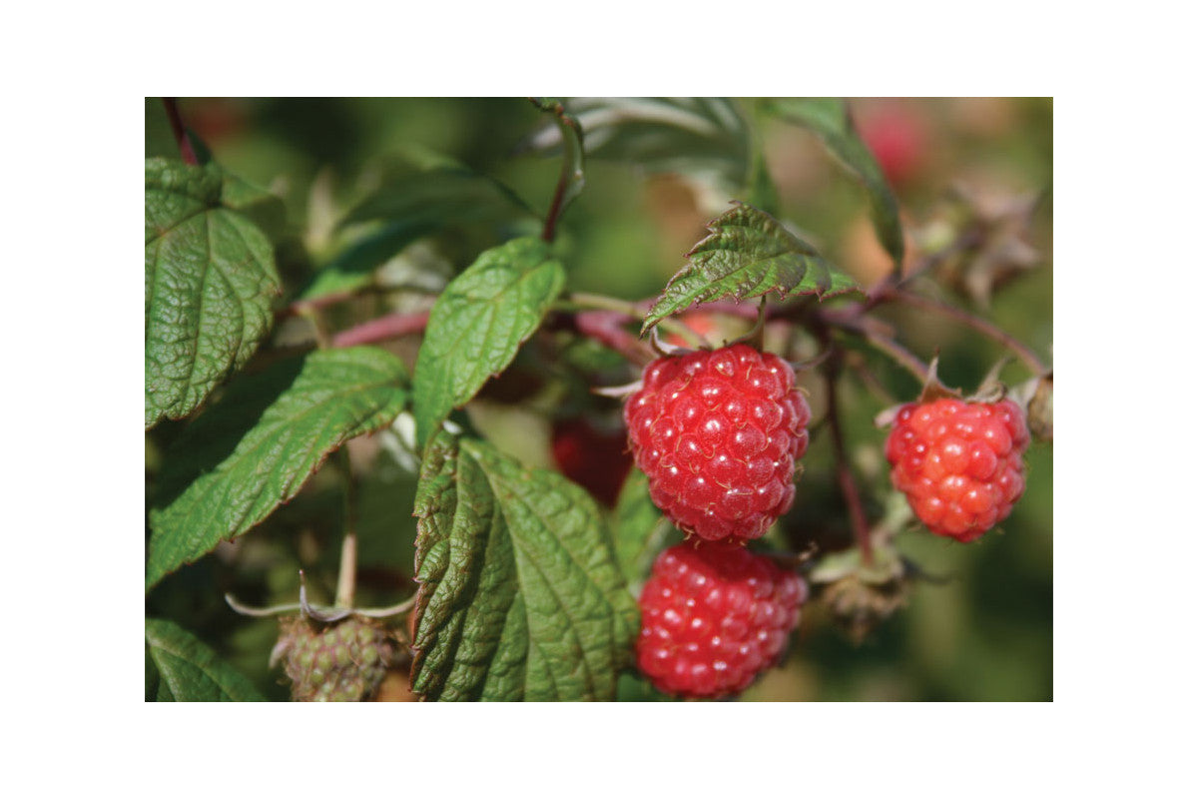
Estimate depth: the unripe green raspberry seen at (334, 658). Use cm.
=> 16.3 centimetres
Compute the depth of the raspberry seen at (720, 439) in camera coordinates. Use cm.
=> 15.2 centimetres
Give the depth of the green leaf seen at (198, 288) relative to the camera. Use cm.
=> 16.3 centimetres
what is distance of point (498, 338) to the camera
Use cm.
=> 16.2 centimetres
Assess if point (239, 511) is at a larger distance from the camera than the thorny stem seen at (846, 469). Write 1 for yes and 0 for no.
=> 0
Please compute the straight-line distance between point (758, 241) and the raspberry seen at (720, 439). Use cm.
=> 2.2 centimetres
